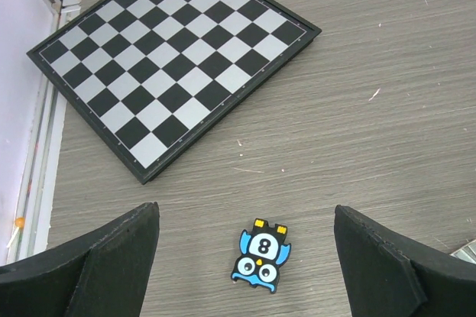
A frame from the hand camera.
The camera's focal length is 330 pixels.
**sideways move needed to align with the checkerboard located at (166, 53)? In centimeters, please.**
Left 11.6 cm

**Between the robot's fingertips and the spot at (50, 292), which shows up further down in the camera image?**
The spot at (50, 292)

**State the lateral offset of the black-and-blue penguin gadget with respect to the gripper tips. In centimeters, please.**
Right 1.8 cm

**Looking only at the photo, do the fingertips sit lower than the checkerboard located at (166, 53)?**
Yes

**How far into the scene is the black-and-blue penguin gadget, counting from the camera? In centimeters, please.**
Around 34.0 cm

